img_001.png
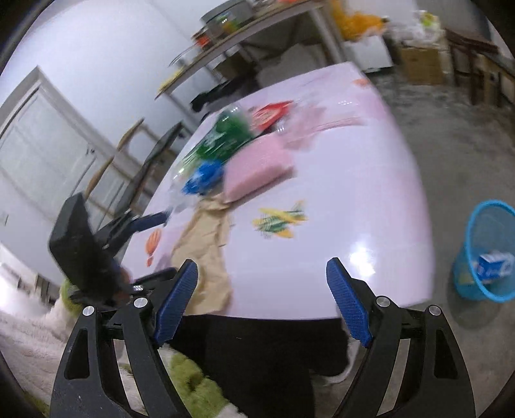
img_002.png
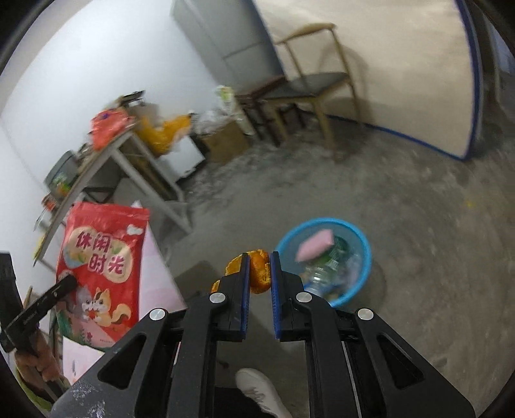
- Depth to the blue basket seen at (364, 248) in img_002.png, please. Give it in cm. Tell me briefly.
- Maybe 41.7 centimetres.
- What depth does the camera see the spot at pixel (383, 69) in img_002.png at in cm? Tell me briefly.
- Somewhere near 64.8 centimetres.
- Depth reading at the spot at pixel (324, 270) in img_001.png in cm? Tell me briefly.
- The depth is 15.0 centimetres.
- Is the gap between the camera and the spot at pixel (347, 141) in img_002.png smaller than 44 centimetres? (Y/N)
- N.
